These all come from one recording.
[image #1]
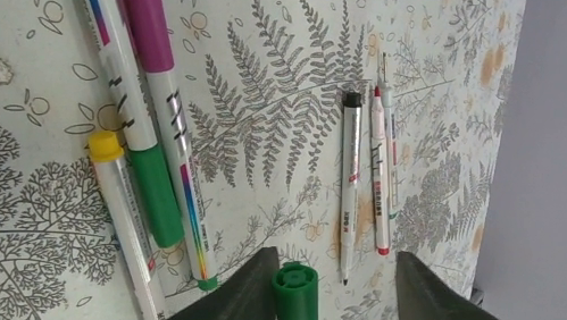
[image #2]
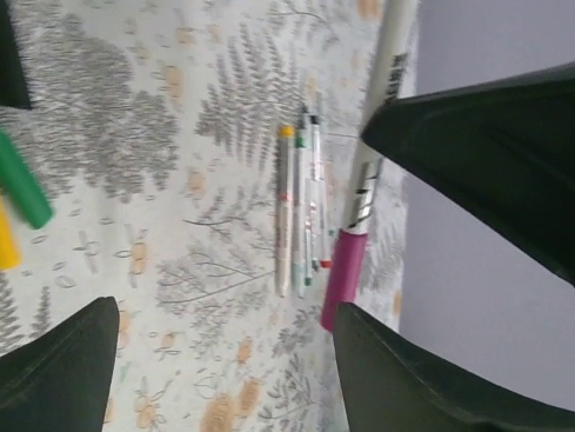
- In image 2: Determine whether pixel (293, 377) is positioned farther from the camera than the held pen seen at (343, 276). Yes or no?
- yes
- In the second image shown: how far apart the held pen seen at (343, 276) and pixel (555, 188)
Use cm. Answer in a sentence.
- They're about 7.2 cm apart.
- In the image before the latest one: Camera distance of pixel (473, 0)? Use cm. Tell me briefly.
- Depth: 43.0 cm.
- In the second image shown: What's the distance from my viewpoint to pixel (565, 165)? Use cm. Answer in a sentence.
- Pixel (565, 165) sits about 16.2 cm away.
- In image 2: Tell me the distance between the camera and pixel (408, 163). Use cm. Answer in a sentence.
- I'd say 16.8 cm.
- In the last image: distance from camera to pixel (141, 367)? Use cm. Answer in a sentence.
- The depth is 25.8 cm.
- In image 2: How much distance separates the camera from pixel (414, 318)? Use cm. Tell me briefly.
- Around 82.1 cm.
